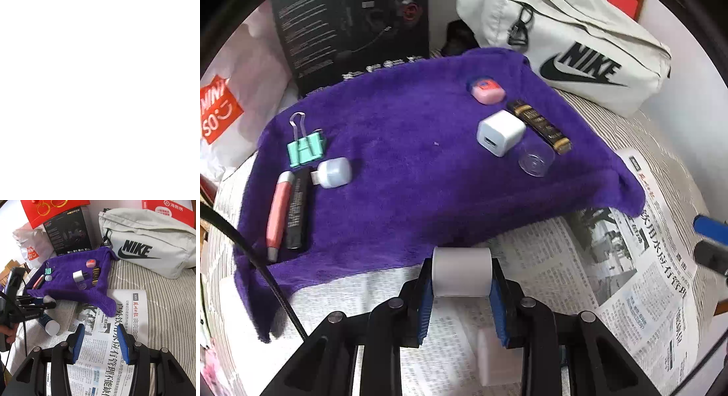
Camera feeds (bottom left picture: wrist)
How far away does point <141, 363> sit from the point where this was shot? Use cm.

5 centimetres.

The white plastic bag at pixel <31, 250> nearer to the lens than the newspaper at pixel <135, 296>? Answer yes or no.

No.

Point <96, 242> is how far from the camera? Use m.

0.44 metres.

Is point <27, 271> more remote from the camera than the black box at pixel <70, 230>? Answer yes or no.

Yes.

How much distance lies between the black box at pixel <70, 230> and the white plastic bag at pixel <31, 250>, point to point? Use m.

0.23 metres.

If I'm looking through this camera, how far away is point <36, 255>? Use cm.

37 centimetres.

